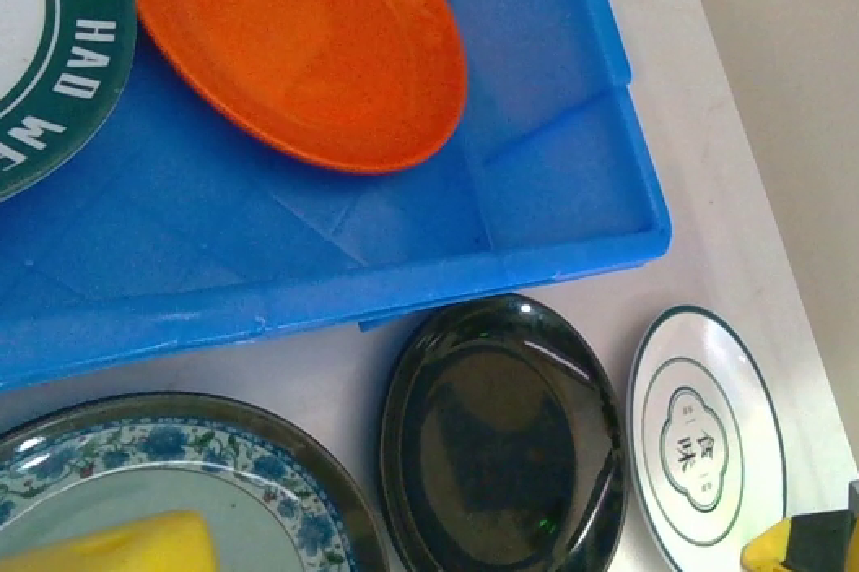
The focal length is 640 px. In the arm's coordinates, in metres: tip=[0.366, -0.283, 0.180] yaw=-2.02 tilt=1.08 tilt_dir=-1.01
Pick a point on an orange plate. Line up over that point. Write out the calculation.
Orange plate: at (292, 38)
Spot straight below the gripper: (179, 558)
Gap right in the picture ≈ 0.002 m
Gap up in the picture ≈ 0.204 m
Picture right, in the arm's axes = (cos(yaw), sin(yaw)) = (cos(-2.02), sin(-2.02)) = (-0.434, -0.901)
Picture up, in the arm's axes = (-sin(yaw), cos(yaw)) = (0.901, -0.434)
Move = gap right × picture right + gap up × picture up = 0.002 × (-0.434, -0.901) + 0.204 × (0.901, -0.434) = (0.183, -0.090) m
Goal = tip + move = (0.366, -0.283) + (0.183, -0.090) = (0.549, -0.373) m
Distance to move = √(0.183² + (-0.090)²) = 0.204 m
Lined up already (within 0.02 m)? 0.204 ≥ 0.02, so no
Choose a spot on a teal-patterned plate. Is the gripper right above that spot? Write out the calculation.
Teal-patterned plate: at (243, 485)
Spot straight below the gripper: (179, 558)
Gap right in the picture ≈ 0.014 m
Gap up in the picture ≈ 0.023 m
Picture right, in the arm's axes = (cos(yaw), sin(yaw)) = (cos(-2.02), sin(-2.02)) = (-0.434, -0.901)
Picture up, in the arm's axes = (-sin(yaw), cos(yaw)) = (0.901, -0.434)
Move = gap right × picture right + gap up × picture up = 0.014 × (-0.434, -0.901) + 0.023 × (0.901, -0.434) = (0.015, -0.023) m
Goal = tip + move = (0.366, -0.283) + (0.015, -0.023) = (0.381, -0.306) m
Distance to move = √(0.015² + (-0.023)²) = 0.027 m
Lined up (within 0.02 m)? 0.027 ≥ 0.02, so no
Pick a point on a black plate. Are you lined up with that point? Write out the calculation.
Black plate: at (503, 460)
Spot straight below the gripper: (179, 558)
Gap right in the picture ≈ 0.130 m
Gap up in the picture ≈ 0.044 m
Picture right, in the arm's axes = (cos(yaw), sin(yaw)) = (cos(-2.02), sin(-2.02)) = (-0.434, -0.901)
Picture up, in the arm's axes = (-sin(yaw), cos(yaw)) = (0.901, -0.434)
Move = gap right × picture right + gap up × picture up = 0.130 × (-0.434, -0.901) + 0.044 × (0.901, -0.434) = (-0.017, -0.136) m
Goal = tip + move = (0.366, -0.283) + (-0.017, -0.136) = (0.349, -0.419) m
Distance to move = √((-0.017)² + (-0.136)²) = 0.137 m
Lined up (within 0.02 m)? 0.137 ≥ 0.02, so no
